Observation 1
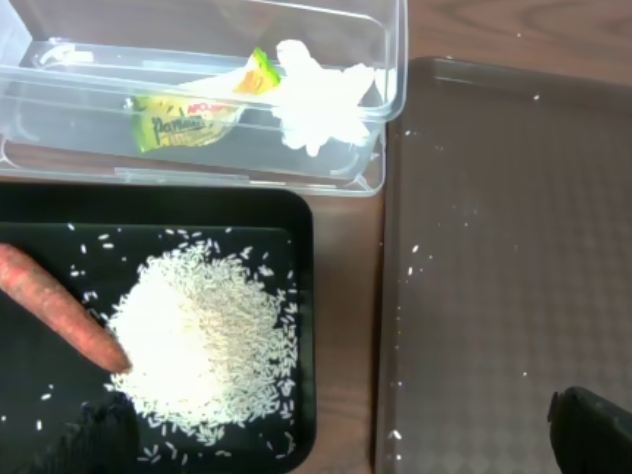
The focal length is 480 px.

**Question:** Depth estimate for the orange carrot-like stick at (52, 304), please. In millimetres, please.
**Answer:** 311 mm

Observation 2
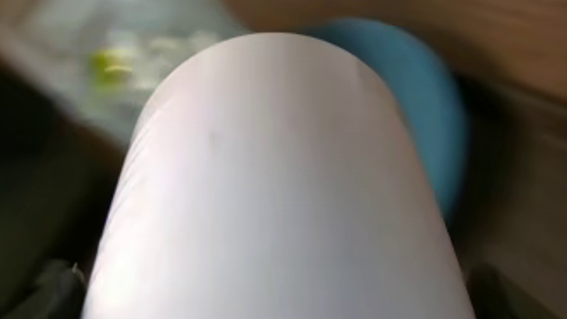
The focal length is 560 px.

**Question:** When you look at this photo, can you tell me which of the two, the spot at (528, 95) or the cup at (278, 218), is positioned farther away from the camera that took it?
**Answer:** the spot at (528, 95)

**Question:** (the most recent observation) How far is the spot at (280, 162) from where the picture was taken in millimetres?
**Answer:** 79 mm

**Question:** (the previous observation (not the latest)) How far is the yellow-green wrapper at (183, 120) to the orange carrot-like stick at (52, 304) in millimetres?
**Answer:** 149 mm

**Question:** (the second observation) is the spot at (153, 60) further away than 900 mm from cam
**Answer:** no

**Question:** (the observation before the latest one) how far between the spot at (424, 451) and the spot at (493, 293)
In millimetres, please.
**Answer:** 128 mm

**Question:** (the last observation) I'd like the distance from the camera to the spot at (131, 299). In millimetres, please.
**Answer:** 70 mm

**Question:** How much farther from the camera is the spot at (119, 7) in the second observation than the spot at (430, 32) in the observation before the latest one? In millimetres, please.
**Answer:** 144 mm

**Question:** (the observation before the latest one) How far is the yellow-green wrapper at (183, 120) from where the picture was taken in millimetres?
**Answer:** 340 mm

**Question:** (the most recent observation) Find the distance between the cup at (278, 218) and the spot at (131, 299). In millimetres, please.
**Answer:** 21 mm

